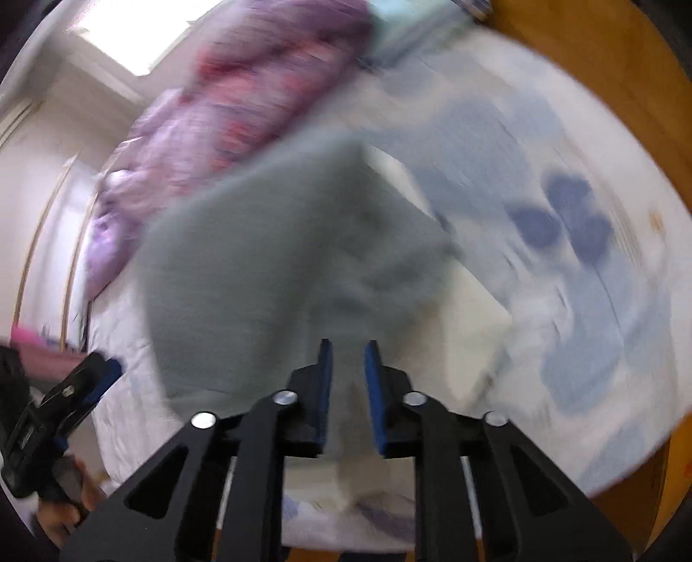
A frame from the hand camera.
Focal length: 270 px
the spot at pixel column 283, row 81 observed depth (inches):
17.9
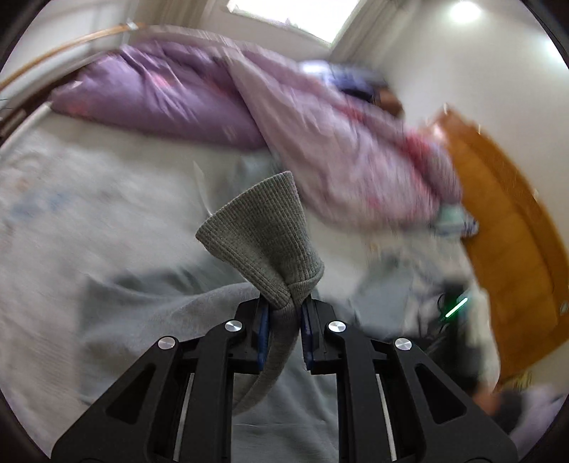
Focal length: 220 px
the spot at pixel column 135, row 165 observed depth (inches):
14.8
